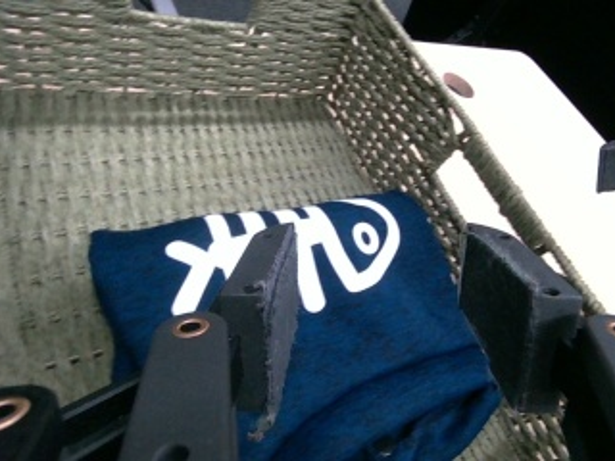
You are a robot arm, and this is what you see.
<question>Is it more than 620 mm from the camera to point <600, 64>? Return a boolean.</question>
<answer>true</answer>
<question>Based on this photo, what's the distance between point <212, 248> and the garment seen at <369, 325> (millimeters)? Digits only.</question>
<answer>93</answer>
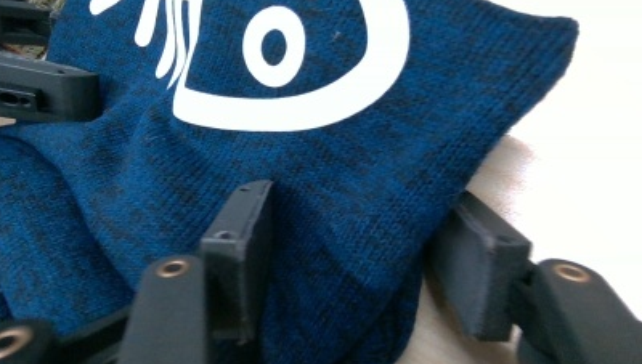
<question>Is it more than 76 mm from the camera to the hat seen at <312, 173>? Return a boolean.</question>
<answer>true</answer>
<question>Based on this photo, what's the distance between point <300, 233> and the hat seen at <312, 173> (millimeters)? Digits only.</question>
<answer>16</answer>
